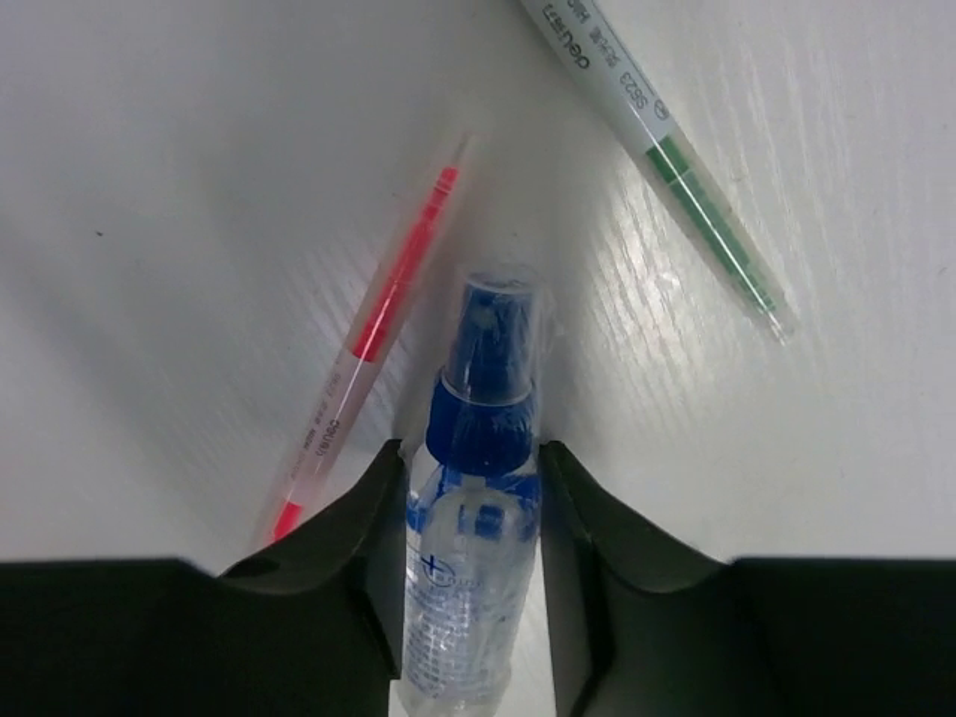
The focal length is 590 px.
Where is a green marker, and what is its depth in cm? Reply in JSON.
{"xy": [575, 29], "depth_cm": 10.1}
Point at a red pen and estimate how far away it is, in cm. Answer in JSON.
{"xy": [390, 298], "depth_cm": 12.9}
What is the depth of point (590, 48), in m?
0.103
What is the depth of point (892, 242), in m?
0.120
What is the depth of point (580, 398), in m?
0.141
